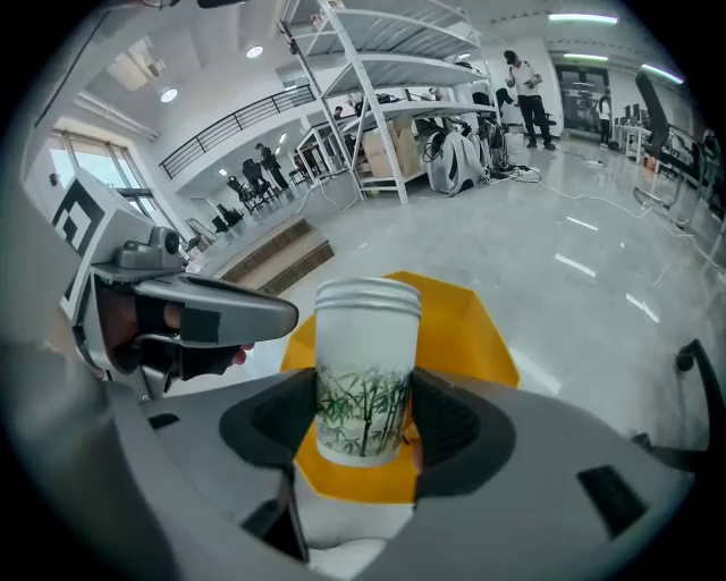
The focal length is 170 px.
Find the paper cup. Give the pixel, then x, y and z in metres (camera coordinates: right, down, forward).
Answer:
[364,381], at (0.002, 0.047, 0.077)

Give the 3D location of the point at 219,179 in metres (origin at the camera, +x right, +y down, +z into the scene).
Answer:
(-4.921, -3.710, 4.297)

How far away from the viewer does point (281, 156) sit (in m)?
4.805

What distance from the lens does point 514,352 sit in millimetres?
307

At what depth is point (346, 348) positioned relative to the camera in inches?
3.19

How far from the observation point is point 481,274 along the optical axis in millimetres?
497

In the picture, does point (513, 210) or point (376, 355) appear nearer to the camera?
point (376, 355)

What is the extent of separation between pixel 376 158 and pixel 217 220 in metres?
6.870

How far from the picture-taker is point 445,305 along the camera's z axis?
7.30 inches

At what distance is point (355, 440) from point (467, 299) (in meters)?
0.159

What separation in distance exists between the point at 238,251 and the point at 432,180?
1.588 metres

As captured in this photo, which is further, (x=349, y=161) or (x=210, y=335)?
(x=349, y=161)

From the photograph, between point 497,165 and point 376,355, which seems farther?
point 497,165

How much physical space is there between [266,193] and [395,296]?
4.791 metres

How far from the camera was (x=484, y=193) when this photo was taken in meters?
0.866

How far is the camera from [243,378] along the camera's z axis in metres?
0.563

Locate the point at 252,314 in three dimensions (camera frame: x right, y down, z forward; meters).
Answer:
(-0.068, 0.017, 0.095)

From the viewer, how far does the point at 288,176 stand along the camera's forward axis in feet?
17.239
